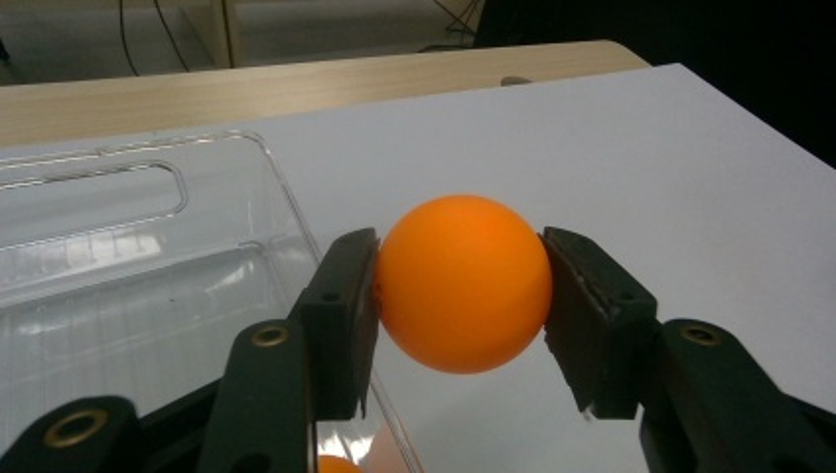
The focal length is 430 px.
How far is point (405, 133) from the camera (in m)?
0.34
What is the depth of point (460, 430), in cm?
20.1
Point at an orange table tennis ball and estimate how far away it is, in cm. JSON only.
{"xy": [462, 274], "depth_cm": 7.3}
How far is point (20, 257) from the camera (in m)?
0.19
